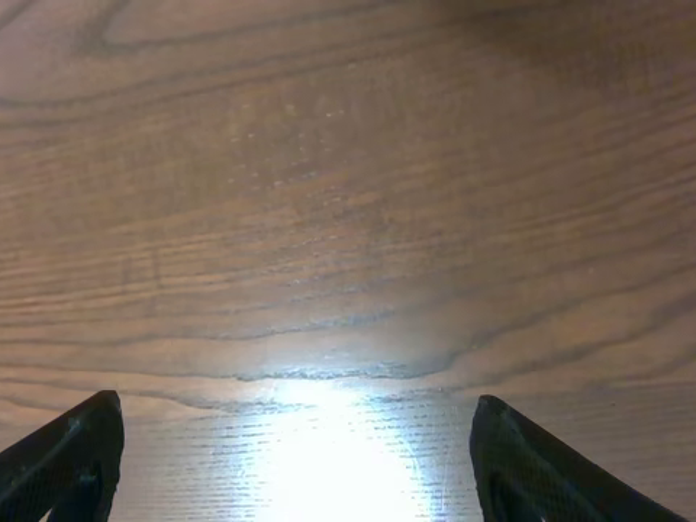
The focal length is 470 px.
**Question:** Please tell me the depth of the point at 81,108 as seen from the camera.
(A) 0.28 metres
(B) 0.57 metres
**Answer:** (A)

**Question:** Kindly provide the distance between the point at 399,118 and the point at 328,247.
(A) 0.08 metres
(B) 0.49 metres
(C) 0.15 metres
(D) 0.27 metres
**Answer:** (A)

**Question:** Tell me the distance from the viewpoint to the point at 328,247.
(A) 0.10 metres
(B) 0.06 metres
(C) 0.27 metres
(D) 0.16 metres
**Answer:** (C)

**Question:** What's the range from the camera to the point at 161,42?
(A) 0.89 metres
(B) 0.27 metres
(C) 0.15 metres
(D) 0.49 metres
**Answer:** (B)

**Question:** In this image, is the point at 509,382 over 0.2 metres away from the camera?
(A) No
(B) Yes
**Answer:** (B)

